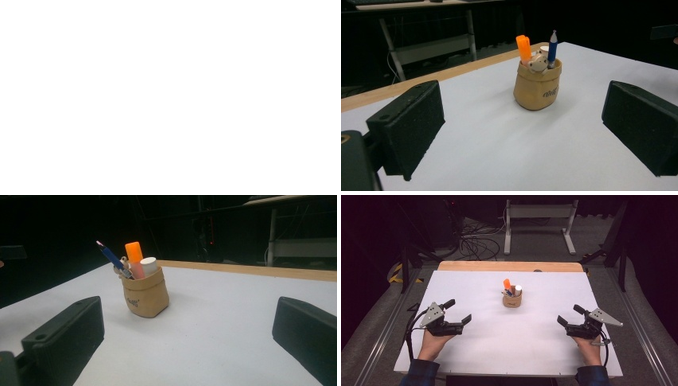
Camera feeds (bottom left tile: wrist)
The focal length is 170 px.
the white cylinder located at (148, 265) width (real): 23 mm
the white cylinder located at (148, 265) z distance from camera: 280 mm
